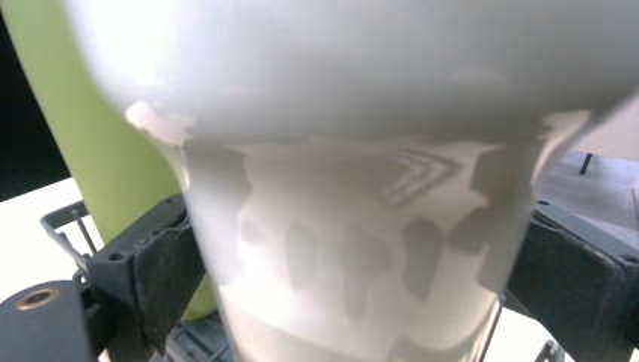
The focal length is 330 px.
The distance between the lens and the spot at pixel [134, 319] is 64 mm.
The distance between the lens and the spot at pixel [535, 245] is 76 mm.
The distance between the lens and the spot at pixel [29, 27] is 100 mm.
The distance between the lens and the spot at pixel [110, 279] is 62 mm.
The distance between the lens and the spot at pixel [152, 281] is 67 mm.
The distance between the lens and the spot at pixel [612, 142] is 1186 mm.
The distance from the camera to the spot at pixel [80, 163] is 127 mm.
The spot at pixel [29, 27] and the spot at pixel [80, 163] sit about 49 mm from each other.
